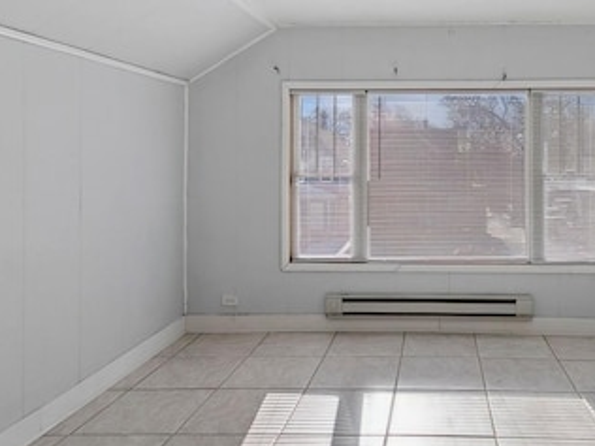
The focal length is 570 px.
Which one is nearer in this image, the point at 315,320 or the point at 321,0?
the point at 321,0

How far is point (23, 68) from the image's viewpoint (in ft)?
10.3

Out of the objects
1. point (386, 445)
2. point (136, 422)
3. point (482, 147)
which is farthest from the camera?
point (482, 147)

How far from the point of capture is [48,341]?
11.2ft

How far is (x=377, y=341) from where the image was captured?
14.7ft

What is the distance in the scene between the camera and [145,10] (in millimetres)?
3449

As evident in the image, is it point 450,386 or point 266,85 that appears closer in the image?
point 450,386

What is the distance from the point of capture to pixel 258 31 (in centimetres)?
454

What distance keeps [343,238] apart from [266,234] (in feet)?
2.05

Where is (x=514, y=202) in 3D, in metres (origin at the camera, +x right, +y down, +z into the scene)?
(1.76, -0.16, 4.37)

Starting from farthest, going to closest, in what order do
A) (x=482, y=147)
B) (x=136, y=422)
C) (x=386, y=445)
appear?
(x=482, y=147)
(x=136, y=422)
(x=386, y=445)

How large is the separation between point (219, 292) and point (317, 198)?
110 cm

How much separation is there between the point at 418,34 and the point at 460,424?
2938 mm

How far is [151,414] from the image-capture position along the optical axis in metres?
3.51

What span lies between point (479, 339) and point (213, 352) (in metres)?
2.00

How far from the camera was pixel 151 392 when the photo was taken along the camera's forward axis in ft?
12.6

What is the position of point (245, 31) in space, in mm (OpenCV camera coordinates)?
(-369, -1476, 4421)

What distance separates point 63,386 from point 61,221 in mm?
912

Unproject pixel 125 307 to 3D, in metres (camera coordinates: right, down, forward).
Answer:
(-1.08, 0.54, 4.13)

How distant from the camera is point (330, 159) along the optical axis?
4723 mm

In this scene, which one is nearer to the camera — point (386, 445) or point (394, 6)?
point (386, 445)

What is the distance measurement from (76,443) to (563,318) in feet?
11.0

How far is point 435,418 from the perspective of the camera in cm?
310
